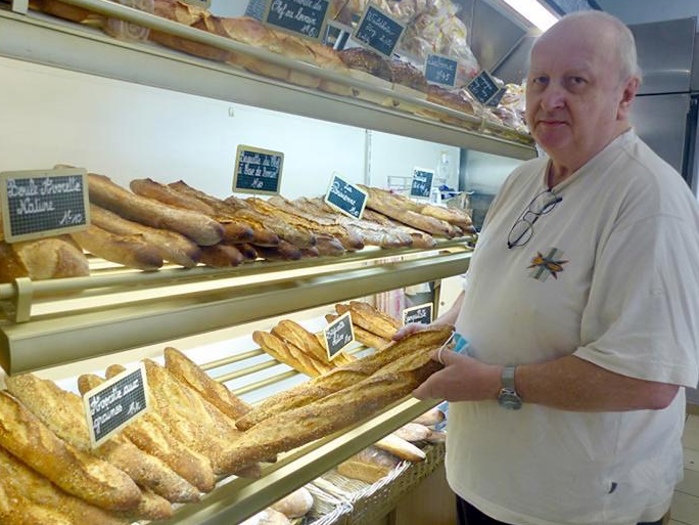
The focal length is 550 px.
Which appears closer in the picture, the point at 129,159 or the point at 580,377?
the point at 580,377

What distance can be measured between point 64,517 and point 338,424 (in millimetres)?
682

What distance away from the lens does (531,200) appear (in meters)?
1.62

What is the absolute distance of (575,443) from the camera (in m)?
1.42

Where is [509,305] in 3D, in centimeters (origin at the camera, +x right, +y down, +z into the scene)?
(43, 12, 148)

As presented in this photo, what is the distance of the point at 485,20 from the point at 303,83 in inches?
90.9

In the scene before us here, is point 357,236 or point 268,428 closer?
point 268,428

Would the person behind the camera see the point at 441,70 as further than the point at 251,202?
Yes

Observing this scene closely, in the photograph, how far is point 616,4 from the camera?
5191mm

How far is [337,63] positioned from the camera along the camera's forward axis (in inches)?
61.1

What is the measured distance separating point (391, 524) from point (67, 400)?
124 cm

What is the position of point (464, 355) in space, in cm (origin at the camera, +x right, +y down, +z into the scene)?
(32, 26, 154)

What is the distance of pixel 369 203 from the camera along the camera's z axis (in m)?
2.22

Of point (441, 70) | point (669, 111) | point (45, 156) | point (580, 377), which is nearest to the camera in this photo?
point (580, 377)

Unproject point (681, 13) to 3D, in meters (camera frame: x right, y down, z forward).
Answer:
(2.98, -2.23, 4.90)

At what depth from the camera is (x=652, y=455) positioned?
1467 millimetres

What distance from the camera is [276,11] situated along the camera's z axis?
1321 mm

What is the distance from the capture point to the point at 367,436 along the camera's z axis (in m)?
1.70

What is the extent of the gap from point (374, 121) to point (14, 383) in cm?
111

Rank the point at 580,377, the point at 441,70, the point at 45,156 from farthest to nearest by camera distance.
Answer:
the point at 441,70 > the point at 45,156 > the point at 580,377

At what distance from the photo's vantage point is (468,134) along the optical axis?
81.6 inches

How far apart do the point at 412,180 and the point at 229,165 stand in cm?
97

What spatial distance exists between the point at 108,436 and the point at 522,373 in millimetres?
961
